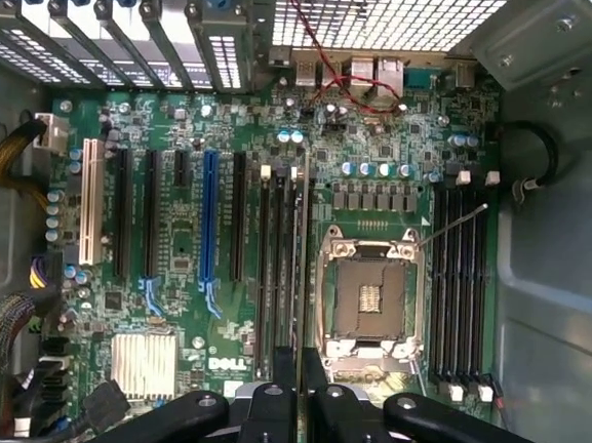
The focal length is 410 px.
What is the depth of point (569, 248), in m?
0.227
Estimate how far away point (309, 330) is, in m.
0.287
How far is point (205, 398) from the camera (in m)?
0.093
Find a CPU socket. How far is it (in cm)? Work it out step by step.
Location: (366, 295)
Edge pixels: (369, 240), (369, 364)
Apparent size = 364 - 240 = 124 px
Real size ~ 8.7 cm
Distance = focal length * real size / apparent size = 410 * 8.7 / 124 = 28.8 cm
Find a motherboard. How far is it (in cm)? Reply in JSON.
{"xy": [183, 265], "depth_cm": 28.8}
